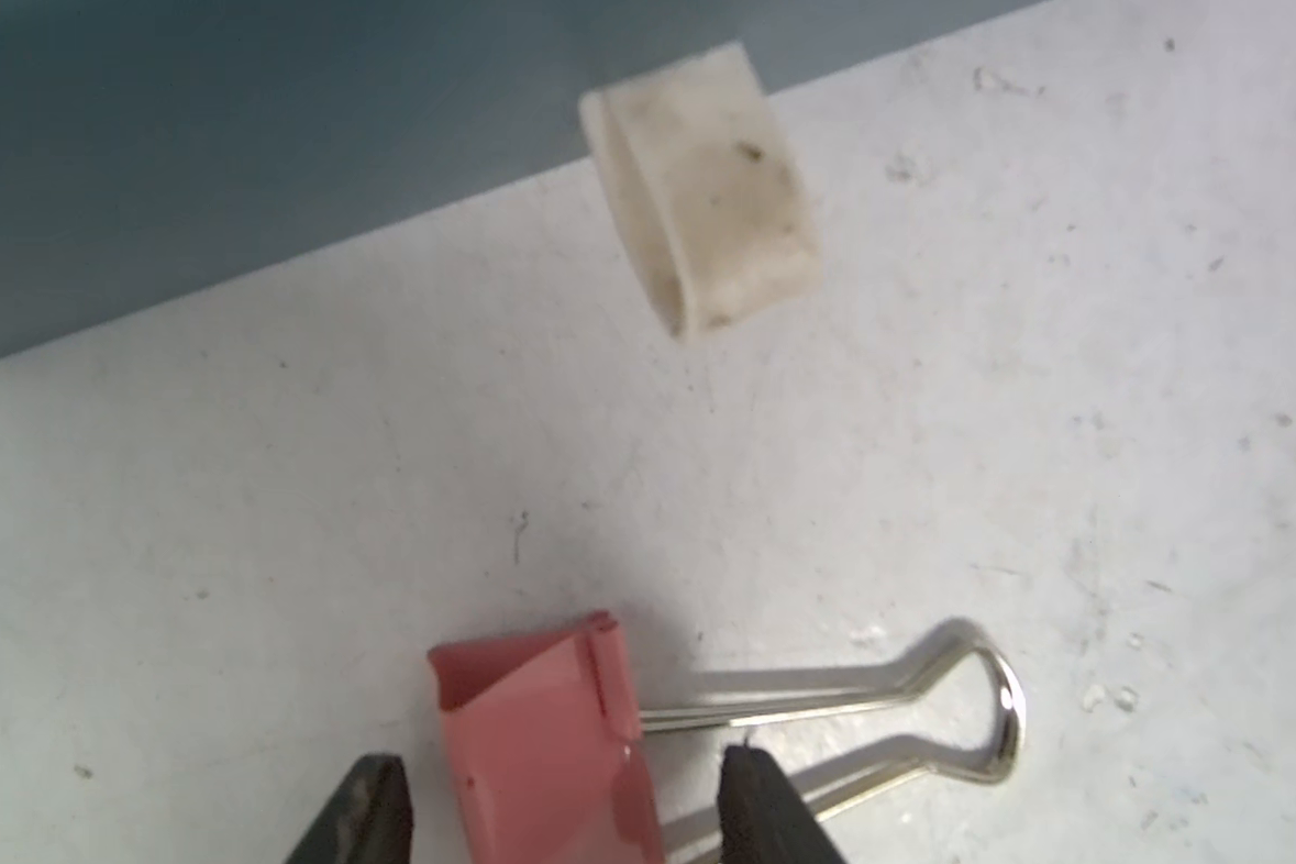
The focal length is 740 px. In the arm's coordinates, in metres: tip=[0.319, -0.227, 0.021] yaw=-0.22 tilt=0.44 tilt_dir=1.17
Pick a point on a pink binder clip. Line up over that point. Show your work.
Pink binder clip: pixel (547, 842)
Spot straight below the gripper: (542, 781)
Offset right in the image ≈ 0.000 m
Offset up in the image ≈ -0.006 m
Image right, in the arm's axes = (cos(yaw), sin(yaw)) = (cos(-0.22), sin(-0.22)) = (0.976, -0.218)
Image up, in the arm's axes = (-sin(yaw), cos(yaw)) = (0.218, 0.976)
Move = offset right × image right + offset up × image up = 0.000 × (0.976, -0.218) + (-0.006) × (0.218, 0.976) = (-0.001, -0.006) m
Target = tip + move = (0.319, -0.227) + (-0.001, -0.006) = (0.318, -0.233) m
Distance to move = √((-0.001)² + (-0.006)²) = 0.006 m
Lined up before the move (within 0.02 m)? 0.006 < 0.02, so yes
